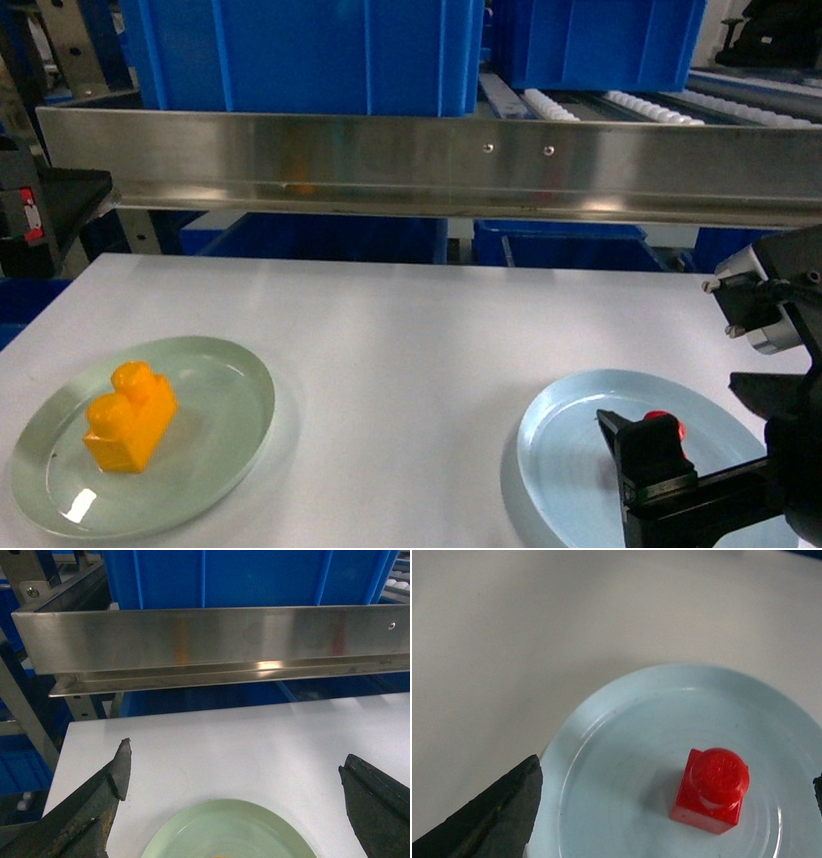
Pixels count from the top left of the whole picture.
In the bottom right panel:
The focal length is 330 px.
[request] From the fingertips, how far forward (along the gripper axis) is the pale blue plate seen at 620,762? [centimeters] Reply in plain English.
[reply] Projected onto the approach axis, the distance from the fingertips to the pale blue plate seen at 620,762 comes to 8.3 cm.
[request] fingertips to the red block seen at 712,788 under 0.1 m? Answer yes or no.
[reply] Yes.
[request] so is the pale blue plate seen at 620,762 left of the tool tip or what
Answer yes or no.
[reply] Yes.
